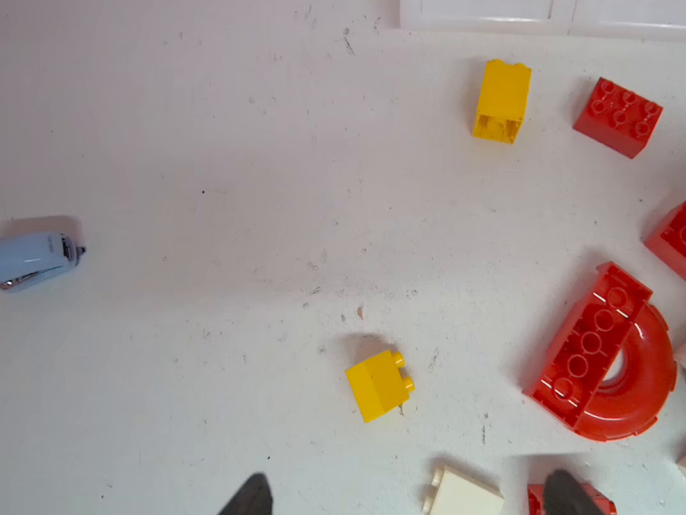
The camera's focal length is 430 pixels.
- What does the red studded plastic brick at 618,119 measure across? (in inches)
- About 1.8 inches
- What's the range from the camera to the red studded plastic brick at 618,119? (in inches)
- About 11.7 inches
